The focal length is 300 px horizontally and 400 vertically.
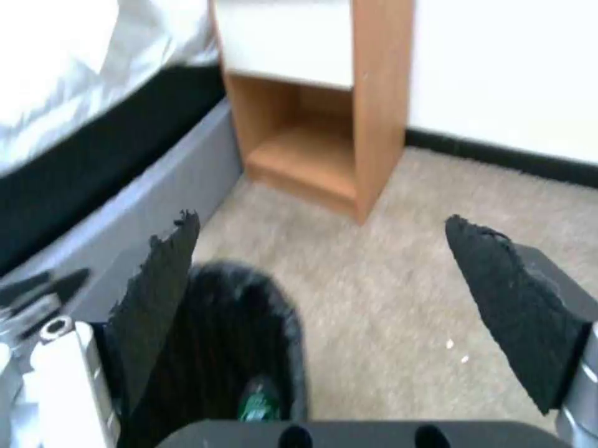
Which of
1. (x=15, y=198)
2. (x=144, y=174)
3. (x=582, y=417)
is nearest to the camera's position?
(x=582, y=417)

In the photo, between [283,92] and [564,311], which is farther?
[283,92]

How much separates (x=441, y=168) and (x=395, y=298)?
391 mm

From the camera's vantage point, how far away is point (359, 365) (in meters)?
0.562

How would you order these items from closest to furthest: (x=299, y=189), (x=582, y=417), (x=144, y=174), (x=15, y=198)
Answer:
(x=582, y=417) → (x=15, y=198) → (x=144, y=174) → (x=299, y=189)

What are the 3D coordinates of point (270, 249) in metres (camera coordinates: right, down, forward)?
(-0.075, 0.049, 0.776)

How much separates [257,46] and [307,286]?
1.398 ft

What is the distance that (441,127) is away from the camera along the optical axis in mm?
883

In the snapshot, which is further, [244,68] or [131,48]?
[244,68]

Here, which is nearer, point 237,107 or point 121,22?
point 121,22

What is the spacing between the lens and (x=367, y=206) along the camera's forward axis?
0.789 metres

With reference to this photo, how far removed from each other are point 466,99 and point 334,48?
44.0cm

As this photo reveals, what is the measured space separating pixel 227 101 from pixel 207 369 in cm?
62.8

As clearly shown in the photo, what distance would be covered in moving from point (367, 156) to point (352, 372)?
1.234 ft

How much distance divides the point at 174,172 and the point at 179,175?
1.9cm

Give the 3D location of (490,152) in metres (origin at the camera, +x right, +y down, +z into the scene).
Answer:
(0.525, -0.148, 0.830)

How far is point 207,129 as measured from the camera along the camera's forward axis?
0.828 meters

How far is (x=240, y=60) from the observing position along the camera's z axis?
74.1cm

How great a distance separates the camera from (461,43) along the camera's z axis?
761mm

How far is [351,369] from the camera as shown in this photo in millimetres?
560

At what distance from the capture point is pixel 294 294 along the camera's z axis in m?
0.683

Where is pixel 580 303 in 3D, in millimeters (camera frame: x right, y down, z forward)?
(69, 15, 75)

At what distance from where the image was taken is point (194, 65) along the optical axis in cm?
79.3
